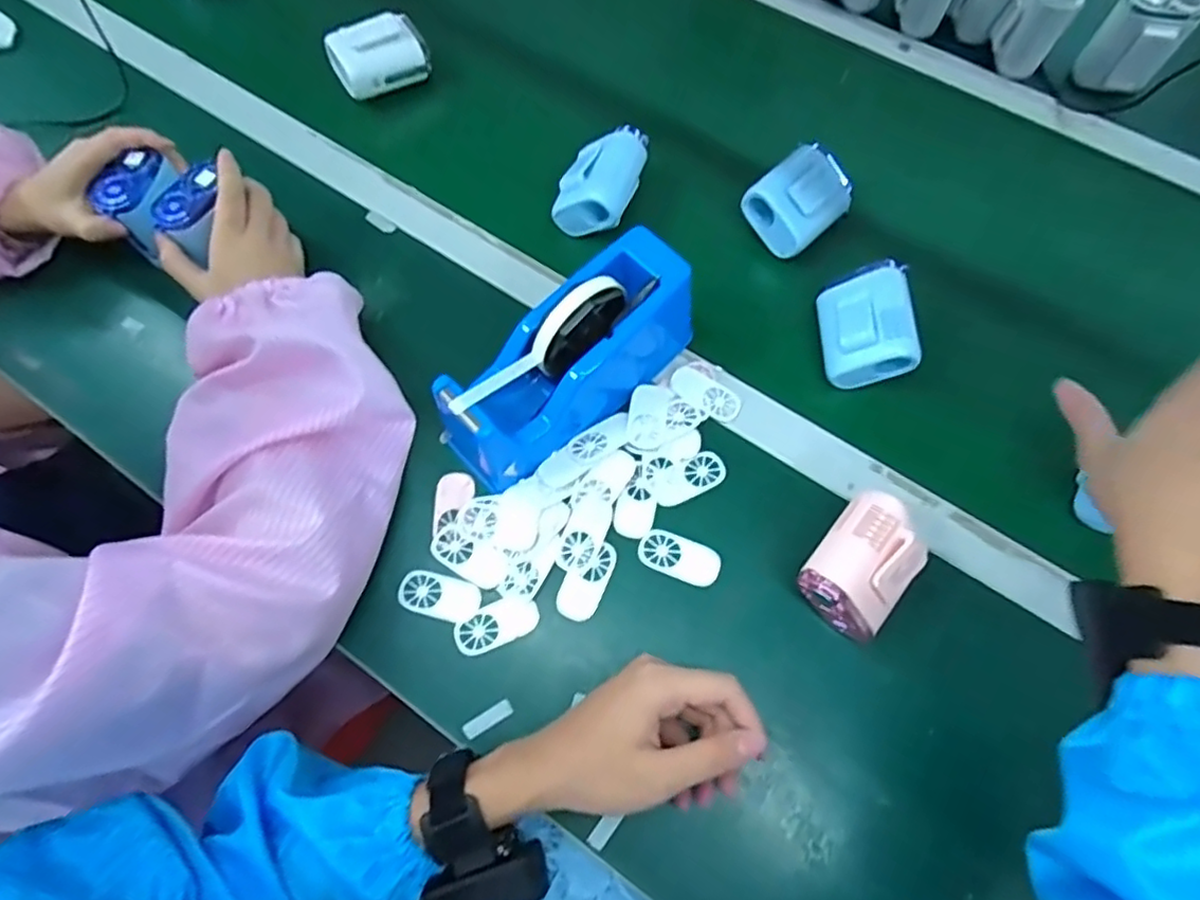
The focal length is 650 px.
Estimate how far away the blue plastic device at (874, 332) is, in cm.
50.3
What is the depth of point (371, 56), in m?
0.59
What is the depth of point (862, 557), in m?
0.41
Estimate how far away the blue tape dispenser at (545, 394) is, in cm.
46.9
